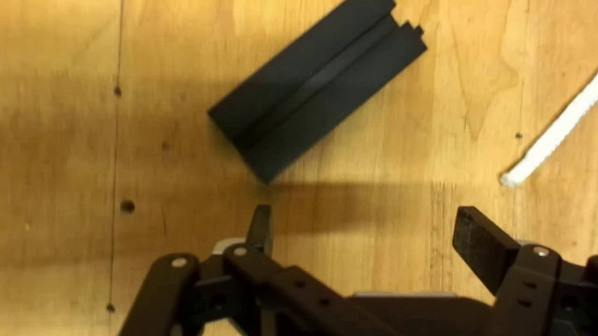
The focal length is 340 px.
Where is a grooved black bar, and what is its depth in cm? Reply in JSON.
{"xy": [289, 69], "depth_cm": 24.1}
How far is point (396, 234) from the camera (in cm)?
26.6
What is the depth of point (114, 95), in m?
0.236
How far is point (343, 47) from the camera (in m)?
0.244
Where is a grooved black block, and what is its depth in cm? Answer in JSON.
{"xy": [324, 75], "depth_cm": 24.3}
